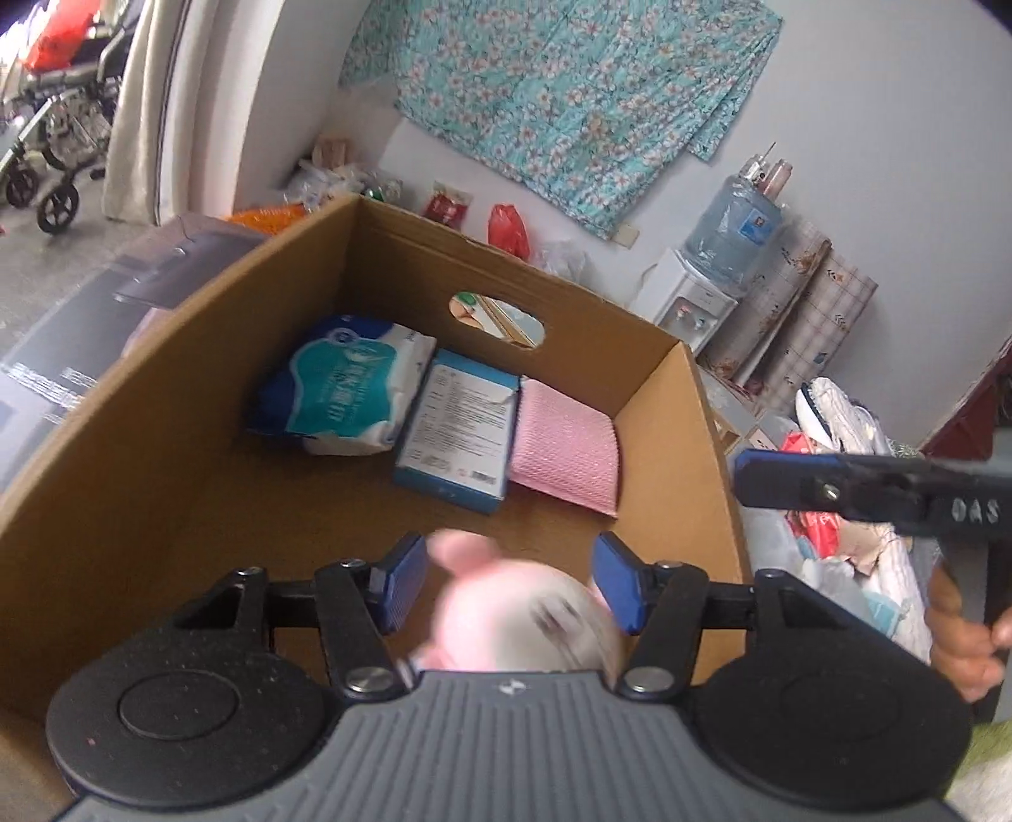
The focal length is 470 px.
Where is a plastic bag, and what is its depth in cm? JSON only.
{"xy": [507, 232], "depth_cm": 164.6}
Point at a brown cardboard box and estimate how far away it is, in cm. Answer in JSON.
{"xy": [152, 495], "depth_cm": 17.4}
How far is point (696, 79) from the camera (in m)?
1.288
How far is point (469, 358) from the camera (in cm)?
38.5
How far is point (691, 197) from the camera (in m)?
1.591
